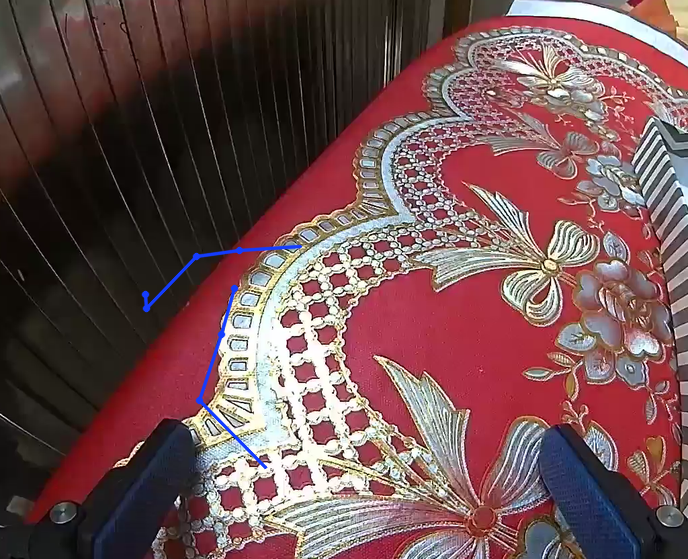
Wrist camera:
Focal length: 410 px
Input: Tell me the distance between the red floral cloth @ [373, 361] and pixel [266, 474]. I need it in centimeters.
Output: 4.8
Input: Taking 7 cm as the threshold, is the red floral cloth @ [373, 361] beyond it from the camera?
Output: yes
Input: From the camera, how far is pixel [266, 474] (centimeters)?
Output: 10.6
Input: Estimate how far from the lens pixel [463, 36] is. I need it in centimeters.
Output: 31.4
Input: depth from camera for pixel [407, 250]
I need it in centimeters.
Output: 16.0
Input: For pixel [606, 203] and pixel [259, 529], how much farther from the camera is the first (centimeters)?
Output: 8.7
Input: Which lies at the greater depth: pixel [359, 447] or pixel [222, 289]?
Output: pixel [222, 289]
